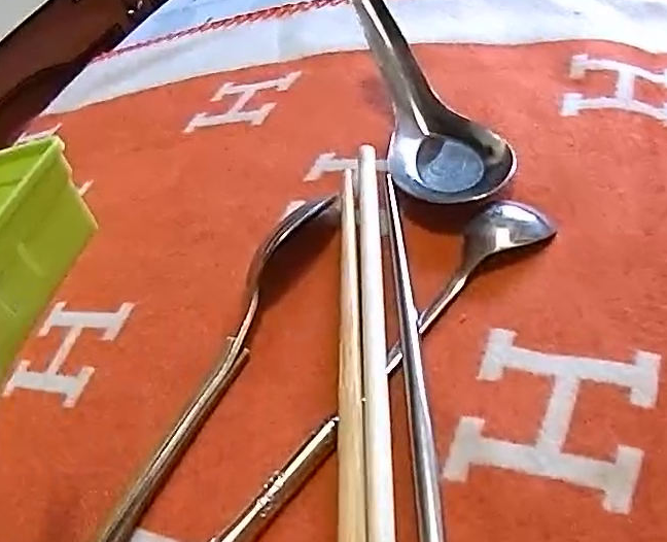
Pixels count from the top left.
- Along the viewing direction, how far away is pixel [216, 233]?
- 0.234 metres
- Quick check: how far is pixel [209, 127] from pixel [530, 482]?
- 0.227 metres
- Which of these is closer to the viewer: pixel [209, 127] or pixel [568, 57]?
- Pixel [568, 57]
